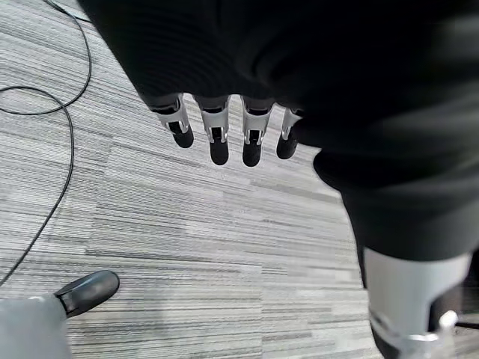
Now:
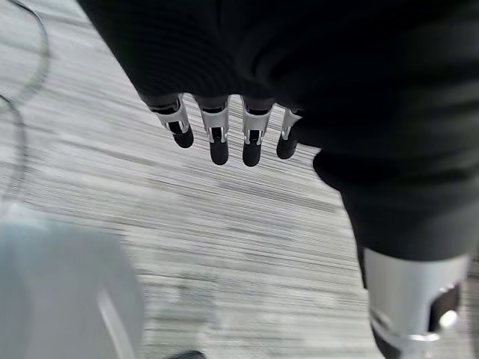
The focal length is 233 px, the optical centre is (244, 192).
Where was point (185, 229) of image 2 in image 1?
[243, 222]
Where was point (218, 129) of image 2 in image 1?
on the gripper
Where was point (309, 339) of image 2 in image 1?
[340, 302]
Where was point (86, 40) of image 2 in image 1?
hidden
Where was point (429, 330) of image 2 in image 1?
on the gripper
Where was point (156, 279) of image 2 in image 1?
[227, 263]
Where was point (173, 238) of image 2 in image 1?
[236, 229]
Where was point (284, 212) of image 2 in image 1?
[313, 202]
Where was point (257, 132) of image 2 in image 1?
on the gripper
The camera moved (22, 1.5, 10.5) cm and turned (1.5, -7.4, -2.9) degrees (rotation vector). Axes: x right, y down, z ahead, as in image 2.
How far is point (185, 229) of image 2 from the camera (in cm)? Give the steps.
Same point in image 1: (243, 222)
Lens distortion: small
Corrected for the turn = (243, 222) rotated by (-1.5, 7.4, 2.9) degrees = (272, 229)
Disparity in x = 272 − 185 = 87 px
Pixels from centre = 272 − 244 = 28 px
Depth = (focal length × move right − pixels from centre × move ahead) ÷ disparity = (233 × 22 − 28 × 10.5) ÷ 87 = (5126 − 294) ÷ 87 = 4832 ÷ 87 = 55.5 cm
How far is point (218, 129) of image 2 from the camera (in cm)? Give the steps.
Same point in image 1: it moves with the camera, so can't triangulate
Estimated depth ≈ 14.8 cm
